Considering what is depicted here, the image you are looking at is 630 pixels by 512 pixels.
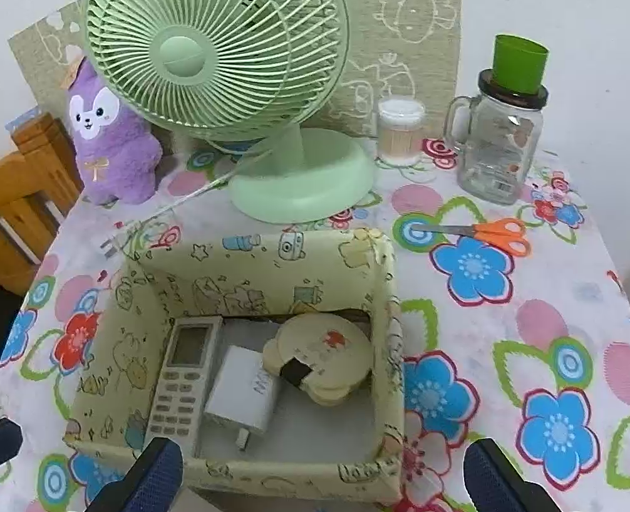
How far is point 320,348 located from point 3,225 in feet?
2.65

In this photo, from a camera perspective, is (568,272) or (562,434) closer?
(562,434)

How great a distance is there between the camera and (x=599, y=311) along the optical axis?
1.000ft

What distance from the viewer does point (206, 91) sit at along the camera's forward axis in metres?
0.27

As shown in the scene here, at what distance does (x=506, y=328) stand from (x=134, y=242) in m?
0.42

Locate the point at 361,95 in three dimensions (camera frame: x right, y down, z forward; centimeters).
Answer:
(5.9, -21.7, 48.3)

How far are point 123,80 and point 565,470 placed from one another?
0.47 m

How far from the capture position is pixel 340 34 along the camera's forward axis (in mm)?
240

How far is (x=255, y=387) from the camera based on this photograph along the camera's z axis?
0.26 m

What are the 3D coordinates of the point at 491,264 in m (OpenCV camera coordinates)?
(0.173, 0.003, 0.353)

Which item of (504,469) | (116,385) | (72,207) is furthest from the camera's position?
(72,207)

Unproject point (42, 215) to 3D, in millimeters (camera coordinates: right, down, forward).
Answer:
(-520, -108, 609)

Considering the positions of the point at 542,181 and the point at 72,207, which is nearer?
the point at 542,181

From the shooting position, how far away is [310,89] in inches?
11.03

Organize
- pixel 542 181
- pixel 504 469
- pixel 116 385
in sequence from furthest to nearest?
pixel 542 181
pixel 116 385
pixel 504 469

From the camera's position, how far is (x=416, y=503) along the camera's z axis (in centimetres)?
22.0

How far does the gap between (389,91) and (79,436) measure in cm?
49.8

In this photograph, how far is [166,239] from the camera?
43.0 centimetres

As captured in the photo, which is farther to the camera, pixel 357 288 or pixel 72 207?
pixel 72 207

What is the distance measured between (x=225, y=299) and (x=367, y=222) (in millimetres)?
178

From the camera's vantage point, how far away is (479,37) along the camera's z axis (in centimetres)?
39.8

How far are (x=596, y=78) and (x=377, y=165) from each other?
35.3 cm

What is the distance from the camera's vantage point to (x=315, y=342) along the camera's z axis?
0.925 feet
